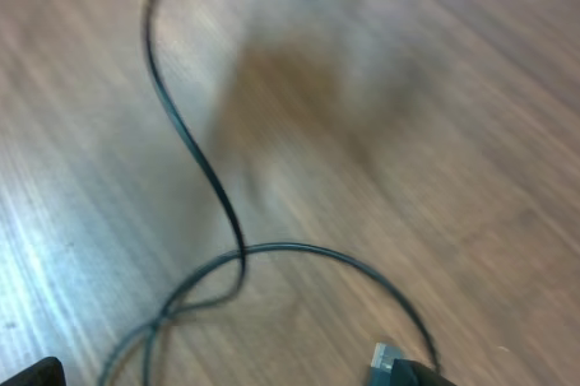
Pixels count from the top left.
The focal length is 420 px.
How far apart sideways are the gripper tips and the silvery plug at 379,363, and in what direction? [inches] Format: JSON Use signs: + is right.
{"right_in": 2.8}

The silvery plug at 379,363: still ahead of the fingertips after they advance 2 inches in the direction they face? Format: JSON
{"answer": true}

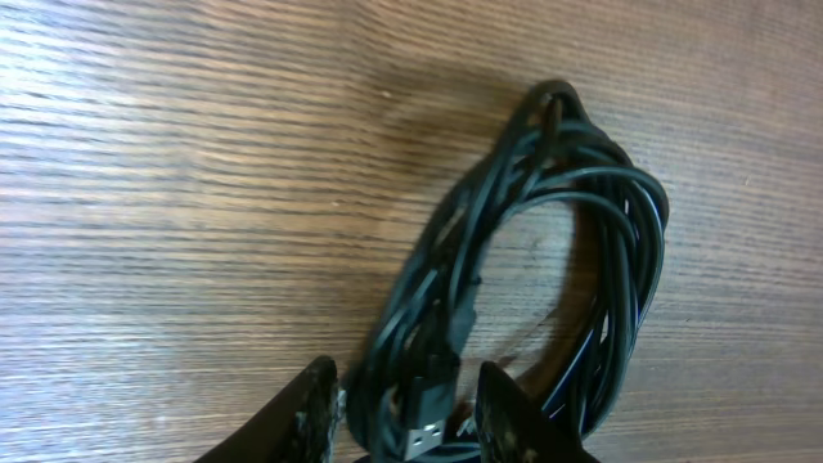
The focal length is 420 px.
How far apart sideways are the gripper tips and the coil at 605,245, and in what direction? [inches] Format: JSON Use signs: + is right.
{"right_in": 2.5}

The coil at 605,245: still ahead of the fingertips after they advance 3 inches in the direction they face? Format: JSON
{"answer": false}

